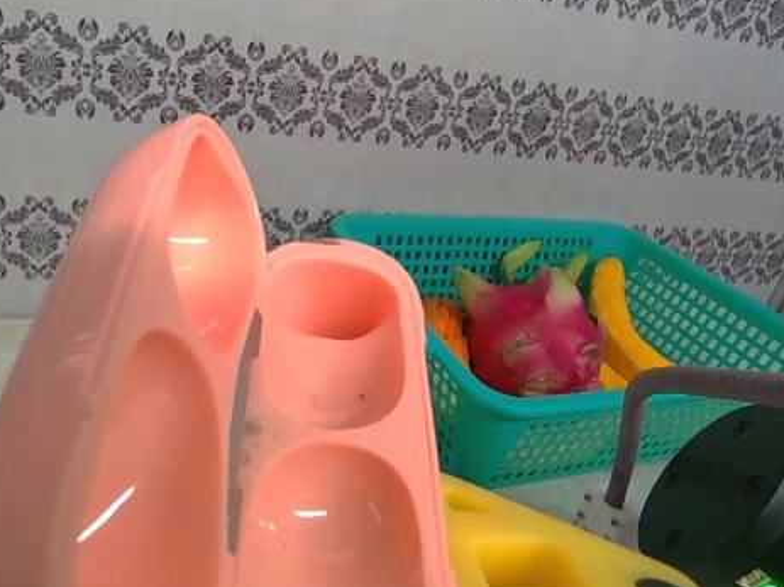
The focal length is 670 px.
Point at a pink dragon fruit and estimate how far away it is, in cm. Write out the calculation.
Pixel: (535, 339)
Edges: (469, 332), (603, 332)
Apparent span = 603 - 469 = 134 px
Real span: about 9.9 cm
Distance from the camera = focal length * real span / apparent span = 670 * 9.9 / 134 = 49.5 cm
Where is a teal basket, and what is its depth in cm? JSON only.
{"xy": [502, 440], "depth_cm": 40.3}
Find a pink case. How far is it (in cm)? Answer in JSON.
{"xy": [107, 503], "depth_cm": 6.0}
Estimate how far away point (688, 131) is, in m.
0.671
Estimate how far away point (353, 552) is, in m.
0.064
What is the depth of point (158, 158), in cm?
6.5
